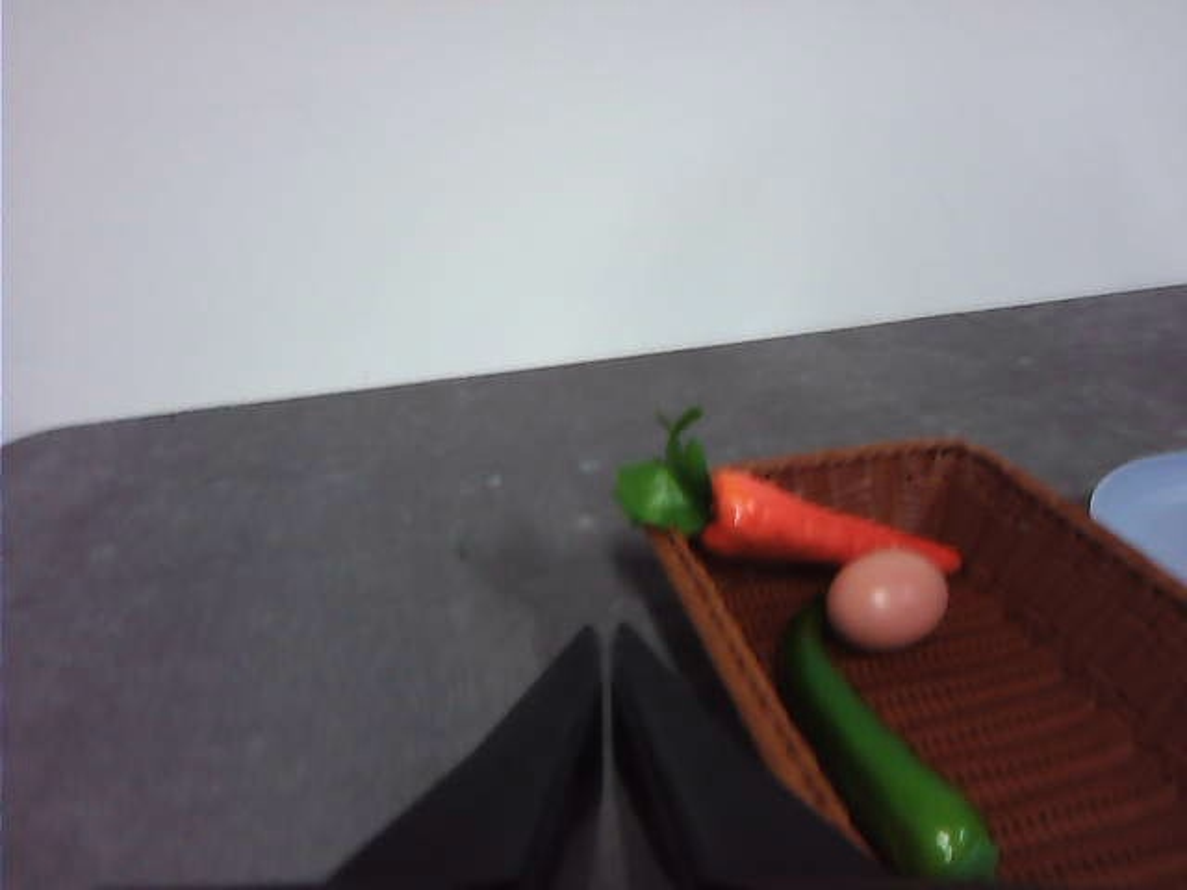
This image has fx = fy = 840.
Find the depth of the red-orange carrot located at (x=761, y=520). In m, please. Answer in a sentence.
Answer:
From the viewpoint of this photo, the red-orange carrot located at (x=761, y=520) is 0.404 m away.
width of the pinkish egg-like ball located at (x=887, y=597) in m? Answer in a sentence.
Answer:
The pinkish egg-like ball located at (x=887, y=597) is roughly 0.052 m across.
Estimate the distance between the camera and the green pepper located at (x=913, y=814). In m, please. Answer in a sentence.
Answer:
Looking through the camera, the green pepper located at (x=913, y=814) is about 0.278 m away.
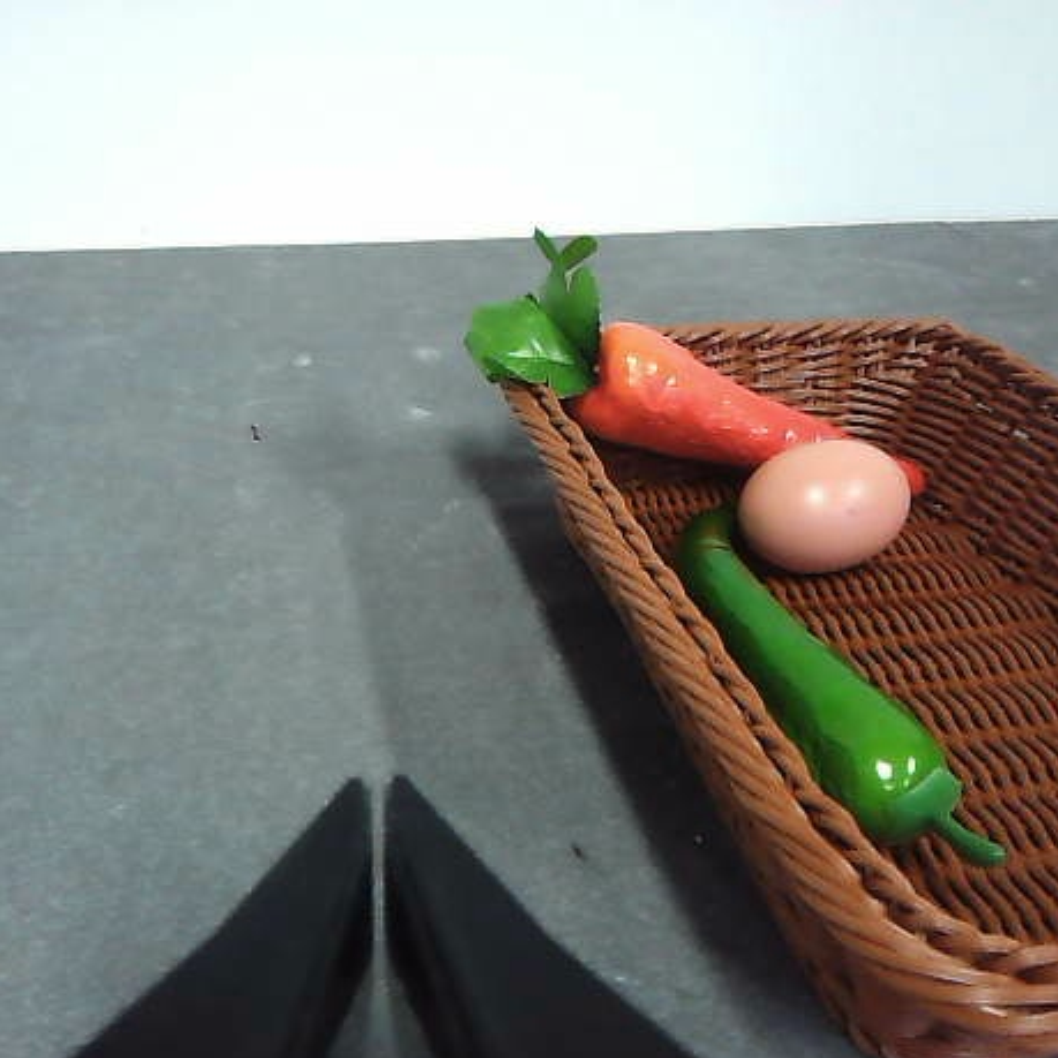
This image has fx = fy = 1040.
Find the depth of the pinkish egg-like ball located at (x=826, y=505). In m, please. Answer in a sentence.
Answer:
From the viewpoint of this photo, the pinkish egg-like ball located at (x=826, y=505) is 0.341 m away.
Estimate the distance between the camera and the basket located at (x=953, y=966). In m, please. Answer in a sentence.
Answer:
Looking through the camera, the basket located at (x=953, y=966) is about 0.173 m away.
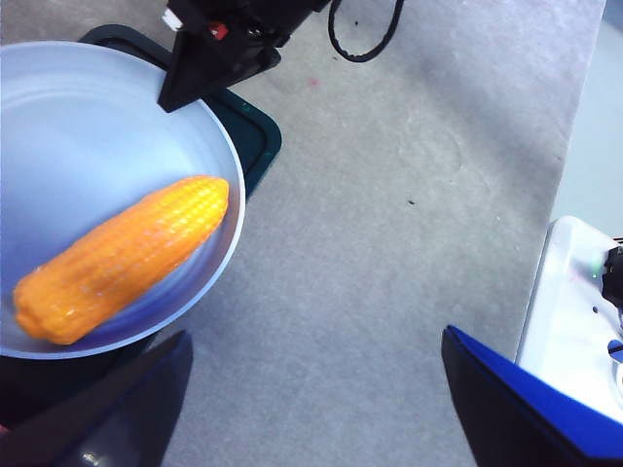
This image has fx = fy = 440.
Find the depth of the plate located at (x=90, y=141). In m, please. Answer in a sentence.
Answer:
From the viewpoint of this photo, the plate located at (x=90, y=141) is 0.302 m away.
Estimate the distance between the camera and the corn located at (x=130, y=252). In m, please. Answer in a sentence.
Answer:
Looking through the camera, the corn located at (x=130, y=252) is about 0.245 m away.
